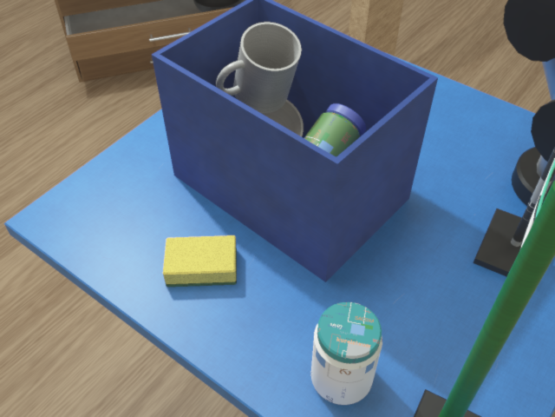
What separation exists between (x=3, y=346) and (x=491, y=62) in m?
2.14

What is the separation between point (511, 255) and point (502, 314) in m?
0.37

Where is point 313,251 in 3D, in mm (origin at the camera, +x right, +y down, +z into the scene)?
(46, 55, 779)

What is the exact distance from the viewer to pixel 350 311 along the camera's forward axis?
644mm

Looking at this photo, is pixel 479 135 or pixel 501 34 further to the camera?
pixel 501 34

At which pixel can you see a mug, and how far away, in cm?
(257, 79), 79.4 cm

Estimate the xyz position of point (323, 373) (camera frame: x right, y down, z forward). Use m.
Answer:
(0.050, 0.177, 0.651)

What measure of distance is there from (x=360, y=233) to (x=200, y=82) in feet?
0.94

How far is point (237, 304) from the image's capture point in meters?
0.78

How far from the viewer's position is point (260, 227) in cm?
84.0

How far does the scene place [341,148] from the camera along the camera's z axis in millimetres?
785

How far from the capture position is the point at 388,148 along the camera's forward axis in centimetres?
73.0

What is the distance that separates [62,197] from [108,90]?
1642mm

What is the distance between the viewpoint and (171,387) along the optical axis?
1.60m

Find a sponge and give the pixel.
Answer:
(200, 261)

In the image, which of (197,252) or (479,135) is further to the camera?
(479,135)

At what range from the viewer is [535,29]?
75.8 centimetres

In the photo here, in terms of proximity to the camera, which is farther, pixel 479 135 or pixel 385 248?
pixel 479 135

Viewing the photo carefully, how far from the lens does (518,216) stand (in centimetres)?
85.9
